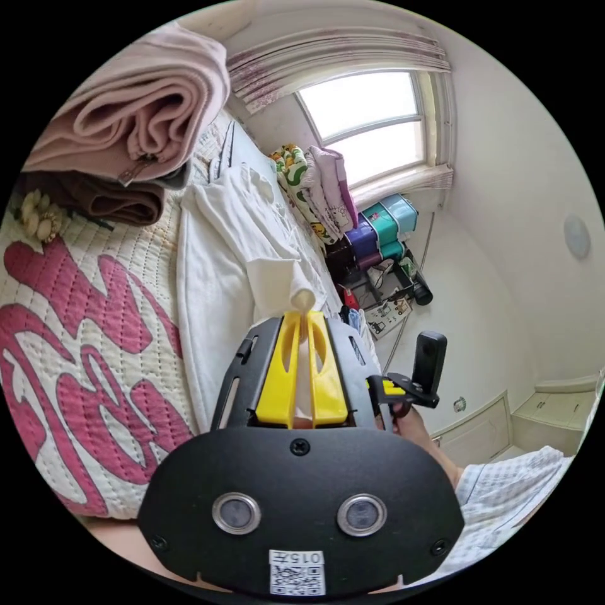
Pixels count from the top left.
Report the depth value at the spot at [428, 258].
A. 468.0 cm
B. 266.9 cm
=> B. 266.9 cm
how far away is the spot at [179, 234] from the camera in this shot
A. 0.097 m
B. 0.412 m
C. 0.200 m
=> C. 0.200 m
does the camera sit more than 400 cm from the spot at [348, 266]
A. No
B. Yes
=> A. No
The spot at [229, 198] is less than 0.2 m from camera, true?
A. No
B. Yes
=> A. No
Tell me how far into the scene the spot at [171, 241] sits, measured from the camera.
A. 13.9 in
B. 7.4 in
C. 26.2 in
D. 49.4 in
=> B. 7.4 in
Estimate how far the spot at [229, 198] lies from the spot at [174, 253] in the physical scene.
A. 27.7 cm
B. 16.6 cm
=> B. 16.6 cm
